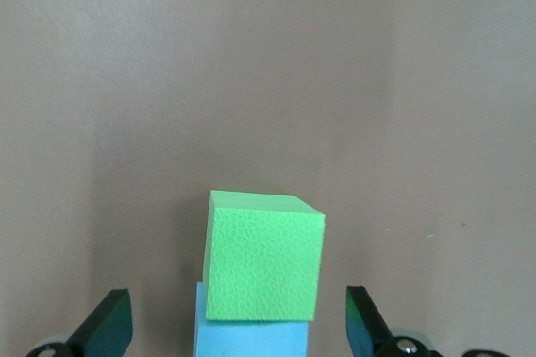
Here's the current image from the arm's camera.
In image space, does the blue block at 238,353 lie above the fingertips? no
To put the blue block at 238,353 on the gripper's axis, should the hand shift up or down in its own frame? down
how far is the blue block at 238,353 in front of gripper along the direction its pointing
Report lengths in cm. 1.3
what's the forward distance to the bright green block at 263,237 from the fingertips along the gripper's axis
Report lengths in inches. 0.6
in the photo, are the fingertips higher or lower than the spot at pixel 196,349 higher
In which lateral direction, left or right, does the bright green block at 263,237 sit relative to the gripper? right
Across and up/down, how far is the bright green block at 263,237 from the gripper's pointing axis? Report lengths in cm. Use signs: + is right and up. [1.1, 2.1]
